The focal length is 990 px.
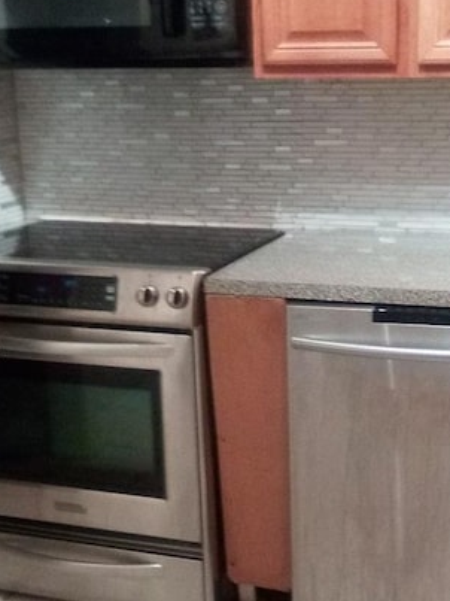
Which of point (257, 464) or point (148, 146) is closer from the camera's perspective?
point (257, 464)

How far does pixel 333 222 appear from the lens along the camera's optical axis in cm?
254

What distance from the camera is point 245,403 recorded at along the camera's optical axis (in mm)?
2131

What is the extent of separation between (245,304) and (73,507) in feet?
2.23

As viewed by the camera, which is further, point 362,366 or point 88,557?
point 88,557

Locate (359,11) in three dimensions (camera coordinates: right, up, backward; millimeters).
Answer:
(288, 614, -2129)

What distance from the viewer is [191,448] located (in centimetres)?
217

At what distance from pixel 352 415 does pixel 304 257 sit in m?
0.41

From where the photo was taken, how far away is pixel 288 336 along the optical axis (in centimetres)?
203

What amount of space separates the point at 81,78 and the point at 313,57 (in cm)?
78

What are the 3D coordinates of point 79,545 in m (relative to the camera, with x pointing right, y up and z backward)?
(-0.35, -0.58, -2.36)

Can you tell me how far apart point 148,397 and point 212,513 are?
1.01ft

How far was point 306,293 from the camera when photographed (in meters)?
2.00

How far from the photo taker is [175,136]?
8.66 ft

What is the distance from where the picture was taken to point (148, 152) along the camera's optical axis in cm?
268

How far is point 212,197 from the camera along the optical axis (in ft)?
8.67

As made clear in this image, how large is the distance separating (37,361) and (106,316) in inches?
9.1

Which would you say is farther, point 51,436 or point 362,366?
point 51,436

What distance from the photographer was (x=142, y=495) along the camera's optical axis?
88.8 inches

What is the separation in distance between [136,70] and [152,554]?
1246 millimetres

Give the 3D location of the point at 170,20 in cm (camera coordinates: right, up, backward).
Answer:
(-12, 62, -223)
